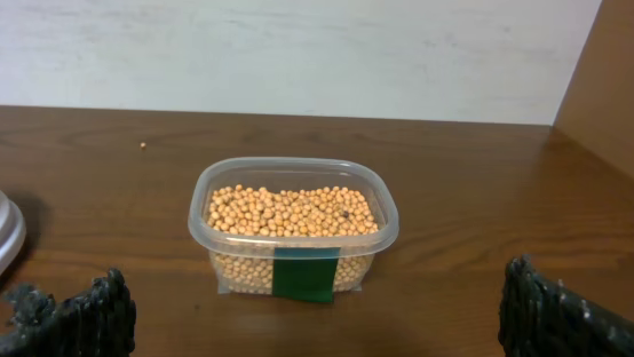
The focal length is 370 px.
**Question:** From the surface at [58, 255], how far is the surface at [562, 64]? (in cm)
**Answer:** 75.6

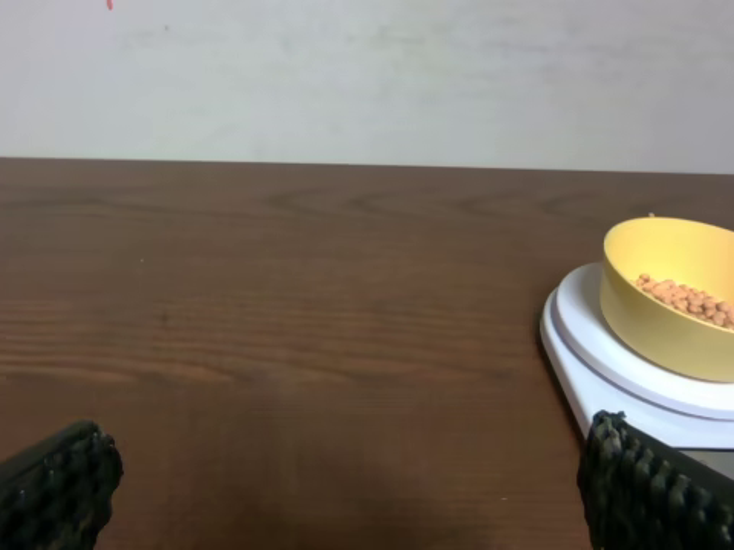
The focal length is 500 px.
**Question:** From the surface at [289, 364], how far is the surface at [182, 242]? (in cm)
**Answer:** 18.3

